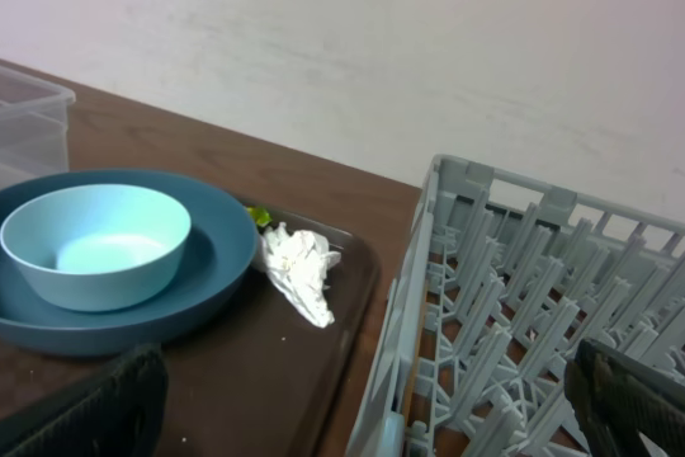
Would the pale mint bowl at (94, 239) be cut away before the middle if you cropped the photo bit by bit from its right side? no
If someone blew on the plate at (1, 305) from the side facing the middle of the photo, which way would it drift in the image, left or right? left
